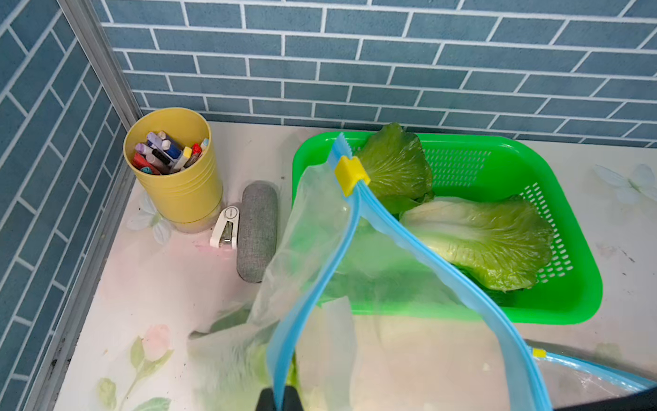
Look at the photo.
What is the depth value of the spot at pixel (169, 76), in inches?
21.8in

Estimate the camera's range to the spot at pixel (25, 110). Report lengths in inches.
14.7in

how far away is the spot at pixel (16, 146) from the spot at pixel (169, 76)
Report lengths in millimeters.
270mm

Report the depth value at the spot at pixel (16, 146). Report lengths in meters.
0.362m

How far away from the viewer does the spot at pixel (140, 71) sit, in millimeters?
543mm

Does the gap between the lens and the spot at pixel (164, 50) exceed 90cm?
No

